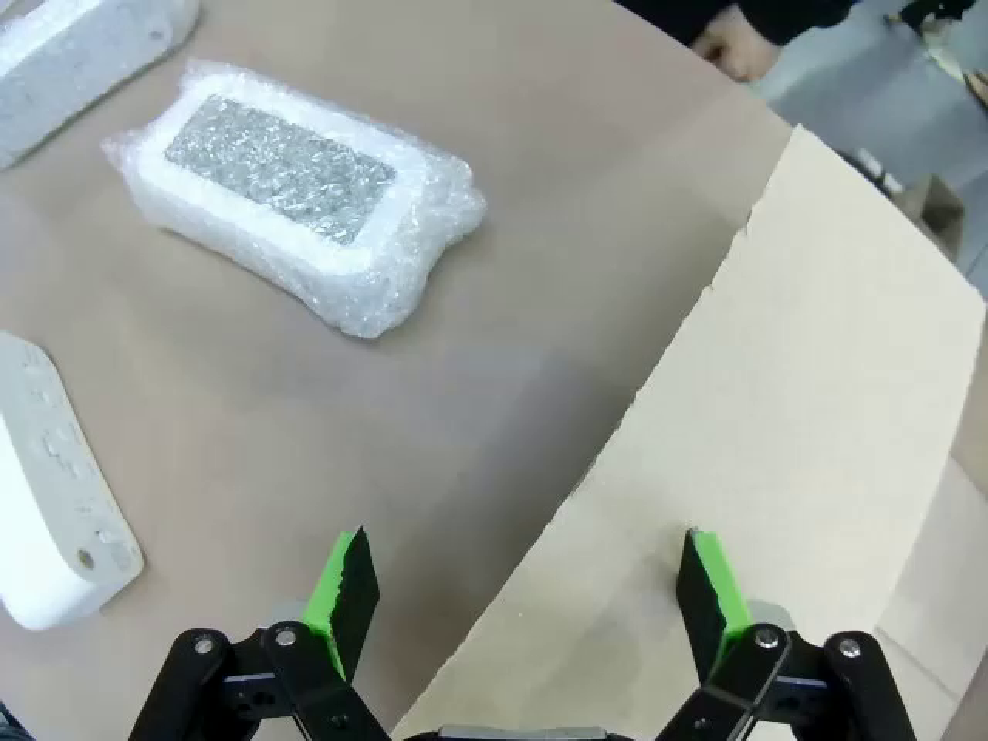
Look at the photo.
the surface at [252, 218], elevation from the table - 51 millimetres
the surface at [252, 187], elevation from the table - 52 millimetres
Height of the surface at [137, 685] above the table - 0 millimetres
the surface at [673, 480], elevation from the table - 108 millimetres
